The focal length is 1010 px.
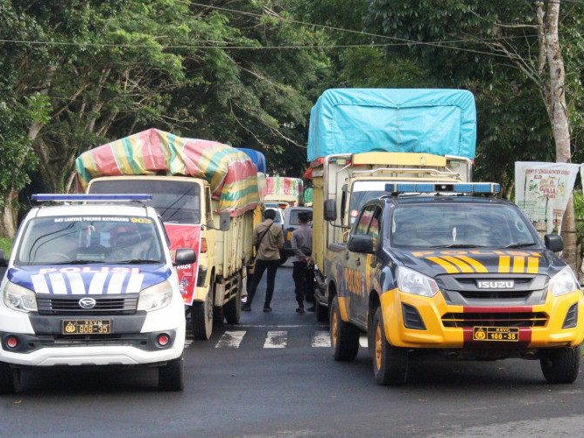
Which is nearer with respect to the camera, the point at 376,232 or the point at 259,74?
the point at 376,232

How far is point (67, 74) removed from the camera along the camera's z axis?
3108cm

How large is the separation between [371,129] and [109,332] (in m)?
8.27

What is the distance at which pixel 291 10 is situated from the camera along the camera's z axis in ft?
91.7

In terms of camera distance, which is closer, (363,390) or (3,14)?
(363,390)

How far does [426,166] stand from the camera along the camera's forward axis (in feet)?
51.8

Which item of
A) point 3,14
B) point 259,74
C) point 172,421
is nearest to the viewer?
point 172,421

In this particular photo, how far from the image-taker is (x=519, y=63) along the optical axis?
61.1 ft

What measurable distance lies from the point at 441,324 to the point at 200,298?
514cm

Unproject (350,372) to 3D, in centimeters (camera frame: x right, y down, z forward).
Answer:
(64, 168, 1105)

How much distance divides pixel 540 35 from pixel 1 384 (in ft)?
38.4

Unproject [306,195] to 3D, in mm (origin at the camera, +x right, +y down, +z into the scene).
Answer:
(708, -1172, 51125)

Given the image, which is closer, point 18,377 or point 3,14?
point 18,377

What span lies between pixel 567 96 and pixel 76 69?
57.0ft

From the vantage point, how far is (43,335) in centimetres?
905

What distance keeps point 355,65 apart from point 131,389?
18.8 metres

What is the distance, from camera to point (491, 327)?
9095 mm

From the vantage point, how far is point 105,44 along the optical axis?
28295 mm

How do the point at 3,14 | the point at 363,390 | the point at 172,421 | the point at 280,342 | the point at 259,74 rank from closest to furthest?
the point at 172,421 → the point at 363,390 → the point at 280,342 → the point at 3,14 → the point at 259,74

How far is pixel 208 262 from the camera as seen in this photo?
1404cm

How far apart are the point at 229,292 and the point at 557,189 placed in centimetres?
530

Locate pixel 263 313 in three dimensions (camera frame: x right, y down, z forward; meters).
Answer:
(-0.52, 1.76, 18.94)

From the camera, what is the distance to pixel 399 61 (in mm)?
25704
